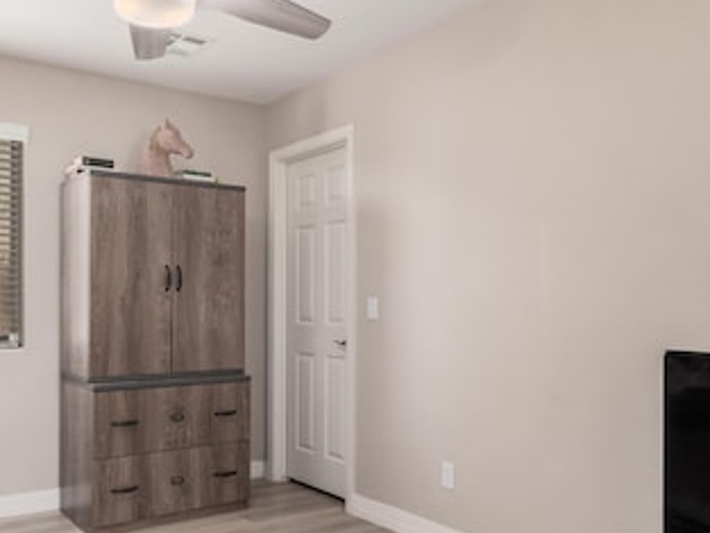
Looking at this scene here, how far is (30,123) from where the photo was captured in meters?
3.52

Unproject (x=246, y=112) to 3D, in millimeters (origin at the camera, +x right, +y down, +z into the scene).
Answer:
(-734, -1011, 4435)

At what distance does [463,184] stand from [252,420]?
2125 millimetres

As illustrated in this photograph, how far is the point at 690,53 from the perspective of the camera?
2.51 m

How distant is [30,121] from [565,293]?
112 inches

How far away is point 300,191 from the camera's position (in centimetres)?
434

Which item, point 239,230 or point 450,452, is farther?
point 239,230

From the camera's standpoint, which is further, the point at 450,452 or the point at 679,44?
the point at 450,452

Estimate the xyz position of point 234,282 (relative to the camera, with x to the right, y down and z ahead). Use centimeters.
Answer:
(-69, 9, 376)

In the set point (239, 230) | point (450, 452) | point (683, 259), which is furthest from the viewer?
point (239, 230)

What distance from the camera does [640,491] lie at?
254cm

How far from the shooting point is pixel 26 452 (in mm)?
3400

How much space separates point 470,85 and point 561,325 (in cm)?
117

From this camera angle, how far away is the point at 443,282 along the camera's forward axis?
3303 mm

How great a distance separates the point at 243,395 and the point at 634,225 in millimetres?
2104

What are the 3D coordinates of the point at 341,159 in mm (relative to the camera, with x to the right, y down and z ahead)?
(-100, -620, 4027)

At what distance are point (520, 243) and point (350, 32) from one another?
4.43ft

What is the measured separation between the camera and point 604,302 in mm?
2701

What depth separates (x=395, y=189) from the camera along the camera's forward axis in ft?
11.7

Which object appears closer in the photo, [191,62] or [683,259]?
[683,259]

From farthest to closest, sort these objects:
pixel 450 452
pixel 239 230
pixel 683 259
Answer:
pixel 239 230 > pixel 450 452 > pixel 683 259

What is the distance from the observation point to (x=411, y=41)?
3.51 meters

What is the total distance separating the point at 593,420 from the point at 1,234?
300 cm
